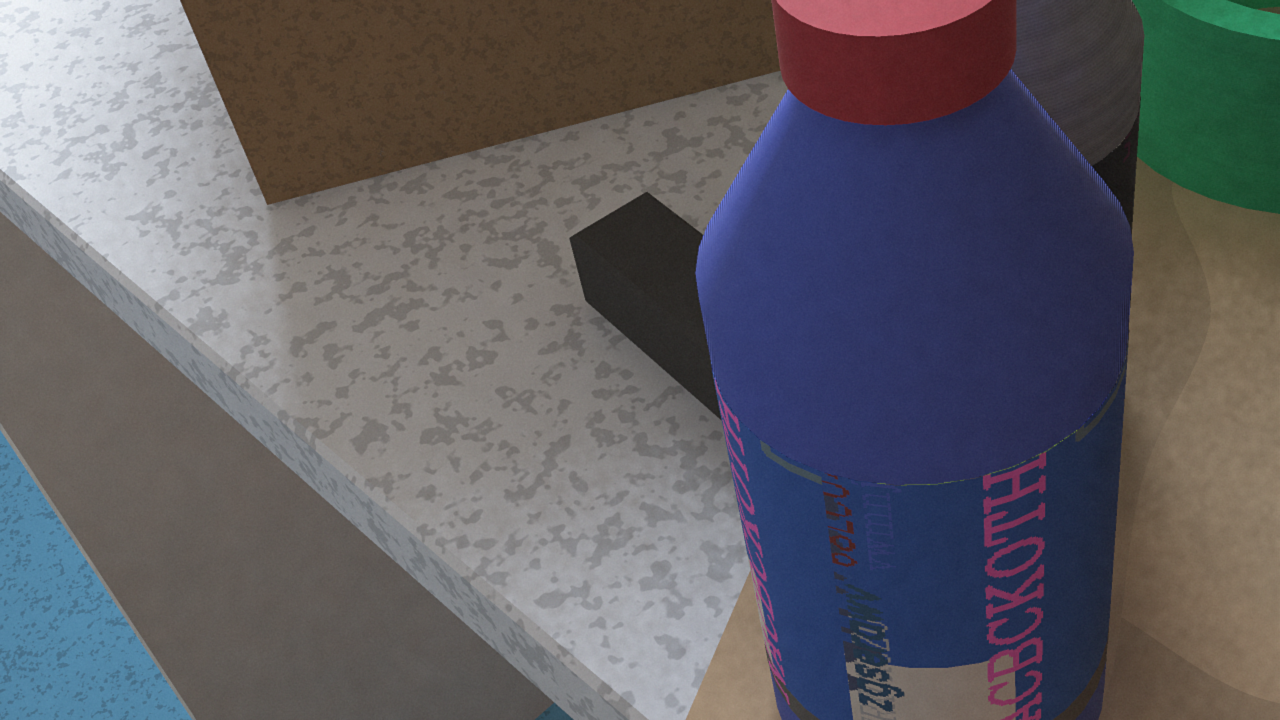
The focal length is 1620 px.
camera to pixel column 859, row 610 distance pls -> about 24.6 cm
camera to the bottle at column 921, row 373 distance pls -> about 20.8 cm
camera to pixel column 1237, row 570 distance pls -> about 31.1 cm
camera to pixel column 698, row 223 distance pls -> about 41.0 cm
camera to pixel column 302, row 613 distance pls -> about 105.7 cm
